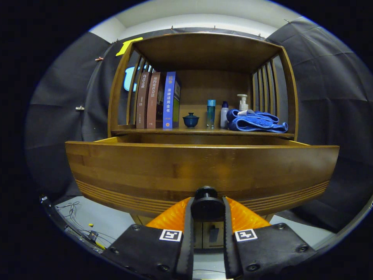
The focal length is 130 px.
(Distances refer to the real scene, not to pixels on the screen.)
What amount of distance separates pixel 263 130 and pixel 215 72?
48.3 centimetres

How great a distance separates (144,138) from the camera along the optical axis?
0.356 metres

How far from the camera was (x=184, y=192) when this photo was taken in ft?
0.454

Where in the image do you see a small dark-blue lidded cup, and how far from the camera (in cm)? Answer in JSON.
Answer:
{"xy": [191, 120], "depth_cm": 52.8}

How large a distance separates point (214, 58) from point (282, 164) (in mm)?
559

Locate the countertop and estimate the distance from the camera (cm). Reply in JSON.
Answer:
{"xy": [141, 132], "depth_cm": 31.5}

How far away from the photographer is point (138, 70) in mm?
444

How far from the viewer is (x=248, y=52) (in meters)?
0.347

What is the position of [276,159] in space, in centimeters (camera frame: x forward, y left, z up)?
(12.2, -10.7, -2.6)

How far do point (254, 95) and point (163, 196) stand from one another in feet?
2.157

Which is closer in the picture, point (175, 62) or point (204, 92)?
point (175, 62)

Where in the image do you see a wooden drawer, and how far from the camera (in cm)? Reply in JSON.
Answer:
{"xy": [199, 165], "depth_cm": 13.2}

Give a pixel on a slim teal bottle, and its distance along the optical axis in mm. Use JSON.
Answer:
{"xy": [211, 114], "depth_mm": 536}

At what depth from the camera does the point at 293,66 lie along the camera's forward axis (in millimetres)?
568

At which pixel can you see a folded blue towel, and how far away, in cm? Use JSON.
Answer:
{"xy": [255, 122], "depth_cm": 32.1}

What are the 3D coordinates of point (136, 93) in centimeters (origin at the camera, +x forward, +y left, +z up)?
(45.2, 20.8, 21.4)

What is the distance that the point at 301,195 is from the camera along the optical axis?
0.121 metres

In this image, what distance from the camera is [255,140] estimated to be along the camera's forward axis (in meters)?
0.312

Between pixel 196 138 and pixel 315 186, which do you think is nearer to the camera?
pixel 315 186

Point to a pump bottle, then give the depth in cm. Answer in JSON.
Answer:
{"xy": [243, 102], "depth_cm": 51.5}

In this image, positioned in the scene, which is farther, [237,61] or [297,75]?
[297,75]

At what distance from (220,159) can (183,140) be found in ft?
0.674

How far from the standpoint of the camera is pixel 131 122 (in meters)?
0.473
